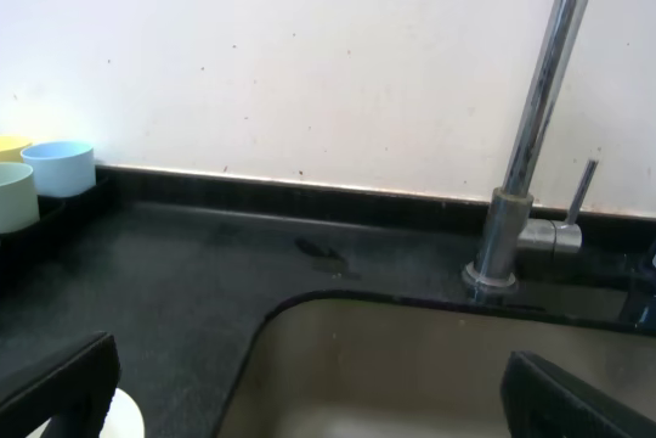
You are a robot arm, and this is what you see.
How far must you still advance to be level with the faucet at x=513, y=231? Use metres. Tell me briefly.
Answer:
0.268 m more.
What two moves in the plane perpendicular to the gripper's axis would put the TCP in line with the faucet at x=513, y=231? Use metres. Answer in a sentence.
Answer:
Shift 0.191 m right and 0.113 m down.
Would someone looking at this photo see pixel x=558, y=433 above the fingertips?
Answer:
No.
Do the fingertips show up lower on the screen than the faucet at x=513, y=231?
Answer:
Yes.
